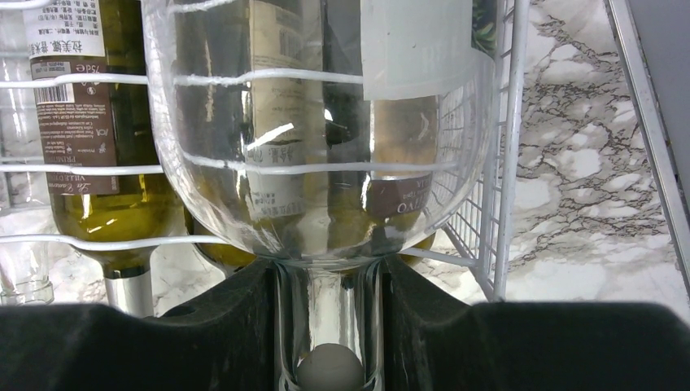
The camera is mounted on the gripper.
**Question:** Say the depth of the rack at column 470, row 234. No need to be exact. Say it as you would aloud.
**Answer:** Twenty-six centimetres.

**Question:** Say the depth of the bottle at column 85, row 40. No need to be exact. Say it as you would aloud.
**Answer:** Twenty centimetres.

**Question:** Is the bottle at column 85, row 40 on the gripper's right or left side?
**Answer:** Left.

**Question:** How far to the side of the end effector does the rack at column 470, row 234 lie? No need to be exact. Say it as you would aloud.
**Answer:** Right: ten centimetres.

